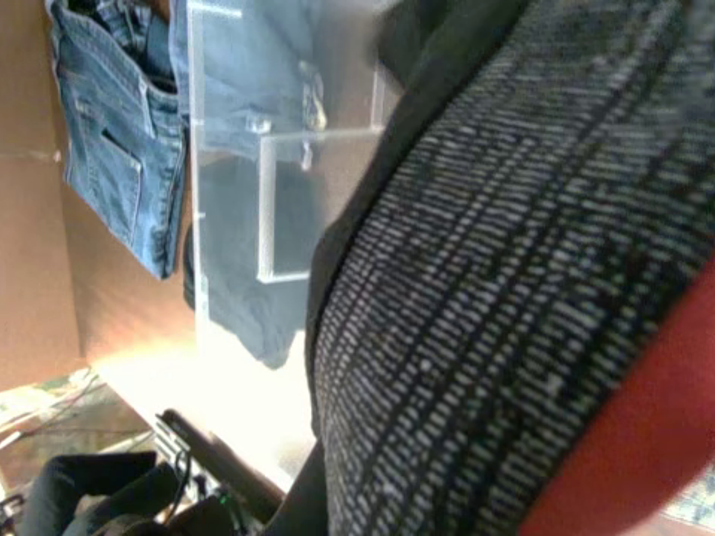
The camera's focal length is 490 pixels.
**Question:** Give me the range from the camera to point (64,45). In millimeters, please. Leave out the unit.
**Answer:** 564

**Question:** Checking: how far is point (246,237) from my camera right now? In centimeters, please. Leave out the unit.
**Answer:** 30.1

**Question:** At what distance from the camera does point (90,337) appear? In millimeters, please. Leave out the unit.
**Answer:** 862

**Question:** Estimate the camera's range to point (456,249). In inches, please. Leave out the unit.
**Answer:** 2.5

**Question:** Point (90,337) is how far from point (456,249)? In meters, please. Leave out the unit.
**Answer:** 0.942

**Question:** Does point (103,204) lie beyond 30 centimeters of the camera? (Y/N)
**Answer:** Y.

